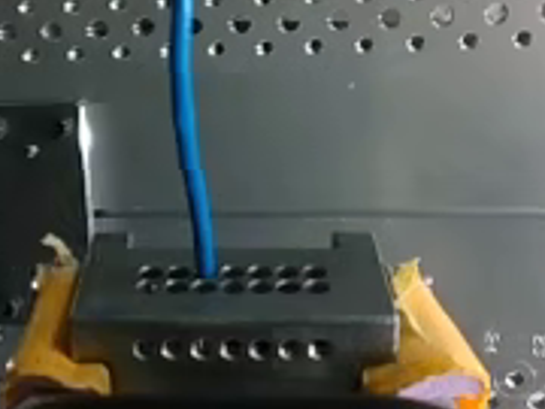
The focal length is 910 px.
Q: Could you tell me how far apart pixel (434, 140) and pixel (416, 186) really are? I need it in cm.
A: About 2.0 centimetres apart.
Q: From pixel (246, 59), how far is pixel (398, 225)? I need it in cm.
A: 9.3 centimetres or so.
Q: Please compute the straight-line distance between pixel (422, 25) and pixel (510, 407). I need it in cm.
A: Approximately 16.4 centimetres.
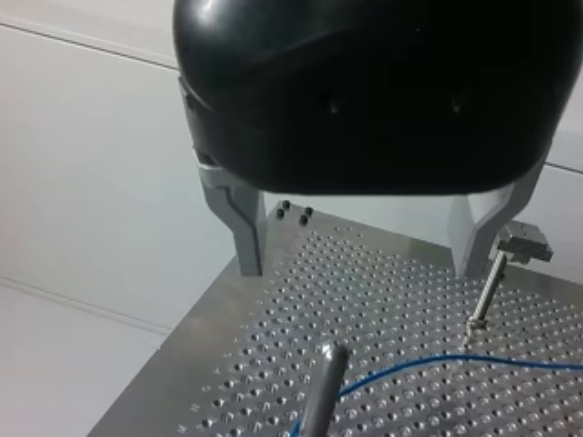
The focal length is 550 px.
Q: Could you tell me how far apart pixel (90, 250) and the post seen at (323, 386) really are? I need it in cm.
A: About 133.8 centimetres apart.
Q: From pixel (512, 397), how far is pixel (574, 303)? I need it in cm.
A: 22.5 centimetres or so.
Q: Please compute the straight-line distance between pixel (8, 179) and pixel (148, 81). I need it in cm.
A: Approximately 49.6 centimetres.
